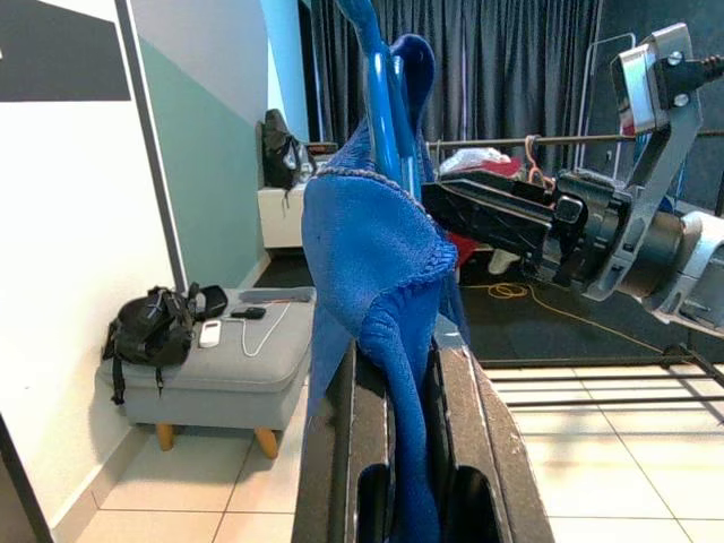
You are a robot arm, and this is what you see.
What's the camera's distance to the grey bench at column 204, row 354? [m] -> Looks like 1.120 m.
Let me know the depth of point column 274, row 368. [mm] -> 1090 mm, roughly.
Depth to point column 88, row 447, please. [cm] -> About 108.5 cm.
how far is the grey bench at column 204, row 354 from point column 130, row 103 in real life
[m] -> Somewhere around 0.751 m.
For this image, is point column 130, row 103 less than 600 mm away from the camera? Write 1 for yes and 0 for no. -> 0
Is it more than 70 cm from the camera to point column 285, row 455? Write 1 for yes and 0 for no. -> 1
